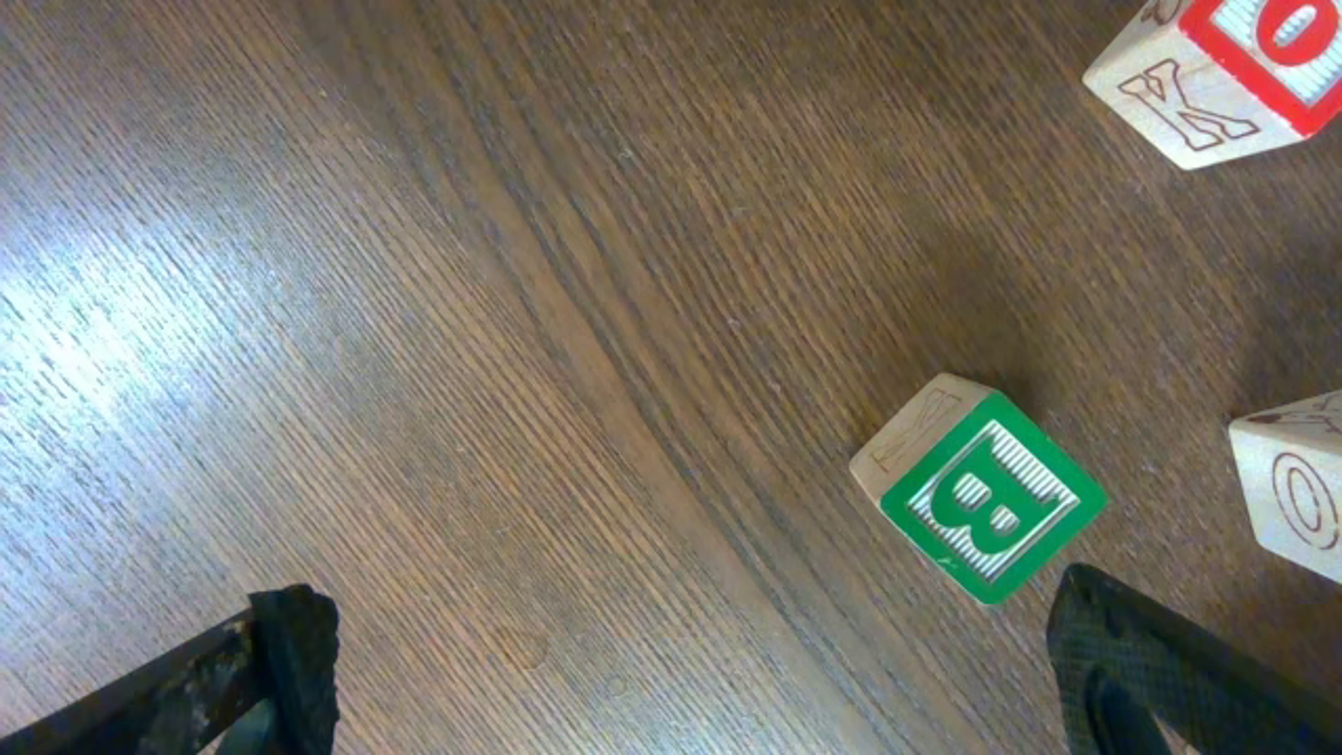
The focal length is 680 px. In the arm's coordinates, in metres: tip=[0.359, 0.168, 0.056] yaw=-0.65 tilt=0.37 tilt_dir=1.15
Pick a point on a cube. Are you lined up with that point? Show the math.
Cube: at (1284, 439)
Going straight down, the gripper lands at: (691, 500)
Error right in the picture ≈ 0.115 m
Error up in the picture ≈ 0.020 m
Picture right, in the arm's axes = (cos(yaw), sin(yaw)) = (cos(-0.65), sin(-0.65)) = (0.796, -0.605)
Picture up, in the arm's axes = (-sin(yaw), cos(yaw)) = (0.605, 0.796)
Move = error right * picture right + error up * picture up = 0.115 * (0.796, -0.605) + 0.020 * (0.605, 0.796) = (0.104, -0.054) m
Target = tip + move = (0.359, 0.168) + (0.104, -0.054) = (0.463, 0.114) m
Distance to move = sqrt(0.104^2 + (-0.054)^2) = 0.117 m
Lined up (within 0.02 m)? 0.117 >= 0.02, so no
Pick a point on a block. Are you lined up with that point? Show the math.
Block: at (1219, 72)
Going straight down, the gripper lands at: (691, 500)
Error right in the picture ≈ 0.088 m
Error up in the picture ≈ 0.083 m
Picture right, in the arm's axes = (cos(yaw), sin(yaw)) = (cos(-0.65), sin(-0.65)) = (0.796, -0.605)
Picture up, in the arm's axes = (-sin(yaw), cos(yaw)) = (0.605, 0.796)
Move = error right * picture right + error up * picture up = 0.088 * (0.796, -0.605) + 0.083 * (0.605, 0.796) = (0.120, 0.013) m
Target = tip + move = (0.359, 0.168) + (0.120, 0.013) = (0.479, 0.181) m
Distance to move = sqrt(0.120^2 + 0.013^2) = 0.121 m
Lined up (within 0.02 m)? 0.121 >= 0.02, so no
